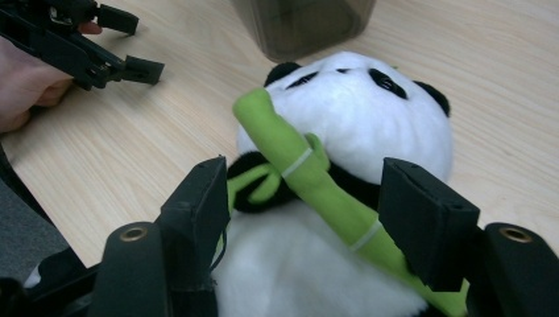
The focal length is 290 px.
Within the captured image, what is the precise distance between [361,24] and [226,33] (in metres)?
0.156

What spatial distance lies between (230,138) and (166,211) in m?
0.210

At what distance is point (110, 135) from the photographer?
287 mm

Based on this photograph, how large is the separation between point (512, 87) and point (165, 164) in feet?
1.113

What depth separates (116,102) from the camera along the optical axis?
30.6 cm

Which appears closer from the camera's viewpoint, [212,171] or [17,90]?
[212,171]

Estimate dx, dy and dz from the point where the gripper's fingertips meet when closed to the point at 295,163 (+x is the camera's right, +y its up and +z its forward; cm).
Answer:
(0.0, 0.4, 4.4)

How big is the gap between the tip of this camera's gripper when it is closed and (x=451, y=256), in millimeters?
57

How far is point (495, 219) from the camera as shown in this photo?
0.221m

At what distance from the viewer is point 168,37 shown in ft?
1.135

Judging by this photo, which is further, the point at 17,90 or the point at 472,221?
the point at 17,90

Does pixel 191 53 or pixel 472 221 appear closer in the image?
pixel 472 221

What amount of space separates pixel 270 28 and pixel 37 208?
29.8 centimetres

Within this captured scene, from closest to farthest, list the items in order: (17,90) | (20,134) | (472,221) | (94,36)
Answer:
(472,221), (17,90), (20,134), (94,36)

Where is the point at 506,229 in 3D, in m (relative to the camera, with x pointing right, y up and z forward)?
(0.053, -0.017, 0.066)

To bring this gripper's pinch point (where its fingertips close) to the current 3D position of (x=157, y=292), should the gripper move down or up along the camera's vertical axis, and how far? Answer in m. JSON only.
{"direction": "down", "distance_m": 0.017}

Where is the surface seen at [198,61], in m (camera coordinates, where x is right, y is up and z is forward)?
(-0.091, 0.109, 0.323)

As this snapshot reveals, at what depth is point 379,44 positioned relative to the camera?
313mm

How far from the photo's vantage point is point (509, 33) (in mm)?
306

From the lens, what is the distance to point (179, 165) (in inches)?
10.43

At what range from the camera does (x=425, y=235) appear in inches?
2.95

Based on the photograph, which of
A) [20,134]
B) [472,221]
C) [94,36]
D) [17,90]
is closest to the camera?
[472,221]

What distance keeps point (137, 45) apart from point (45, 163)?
16.6 cm

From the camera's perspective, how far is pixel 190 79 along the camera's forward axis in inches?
12.29

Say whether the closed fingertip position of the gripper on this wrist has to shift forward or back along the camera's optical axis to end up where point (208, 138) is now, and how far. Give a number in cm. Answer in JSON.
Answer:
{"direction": "forward", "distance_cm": 16.4}

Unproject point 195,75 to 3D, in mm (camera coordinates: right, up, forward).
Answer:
(-91, 90, 314)
